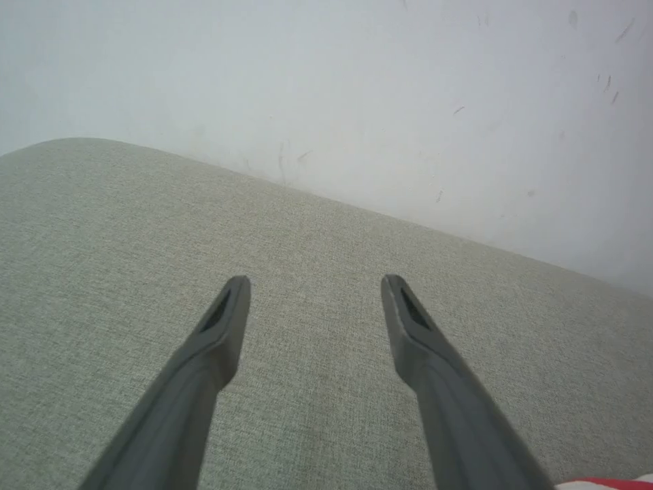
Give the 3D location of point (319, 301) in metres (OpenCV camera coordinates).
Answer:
(-0.006, 0.043, 0.257)

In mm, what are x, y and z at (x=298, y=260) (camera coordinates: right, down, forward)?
(-24, 13, 294)

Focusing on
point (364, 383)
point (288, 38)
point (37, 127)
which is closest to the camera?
point (364, 383)

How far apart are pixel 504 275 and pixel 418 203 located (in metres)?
0.220

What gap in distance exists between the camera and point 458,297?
30.1cm

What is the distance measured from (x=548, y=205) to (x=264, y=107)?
45.9 cm

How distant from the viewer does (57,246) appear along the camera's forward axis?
25.2 cm

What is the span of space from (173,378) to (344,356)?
166mm

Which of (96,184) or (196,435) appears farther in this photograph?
(96,184)

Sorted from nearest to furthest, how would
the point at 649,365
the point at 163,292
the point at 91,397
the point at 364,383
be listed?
the point at 91,397 → the point at 364,383 → the point at 163,292 → the point at 649,365

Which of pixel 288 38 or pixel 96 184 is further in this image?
pixel 288 38

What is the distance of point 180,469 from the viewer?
0.191 feet

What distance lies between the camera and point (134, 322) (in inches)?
8.38

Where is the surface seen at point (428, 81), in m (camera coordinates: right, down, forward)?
(0.138, -0.221, 0.445)

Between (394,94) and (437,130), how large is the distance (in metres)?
0.081

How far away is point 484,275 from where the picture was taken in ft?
1.136

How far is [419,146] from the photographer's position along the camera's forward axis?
1.632 feet

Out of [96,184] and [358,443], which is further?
[96,184]

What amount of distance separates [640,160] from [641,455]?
1.362ft

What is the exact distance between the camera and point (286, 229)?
0.334 m

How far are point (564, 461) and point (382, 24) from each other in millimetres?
472

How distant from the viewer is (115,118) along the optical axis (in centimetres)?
56.7

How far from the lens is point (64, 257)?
9.67 inches
